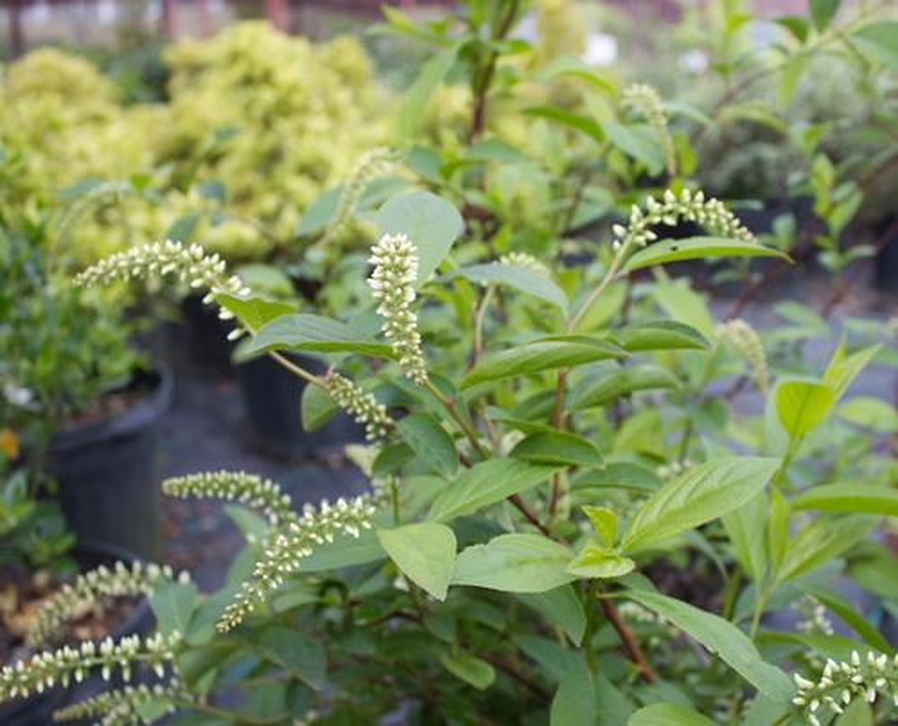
- camera to point (44, 354) distance pls
- 1.312m.
- Has the black plastic nursery pot @ (115, 473) got more than 2.7m of space between it and the camera?
- No.
- I'm trying to figure out if point (638, 376) or the cluster of white buds @ (166, 266) is closer to the camera. Which?
- The cluster of white buds @ (166, 266).
- I'd like the distance from the camera to the green leaf underside @ (697, 250).
- 0.650m.
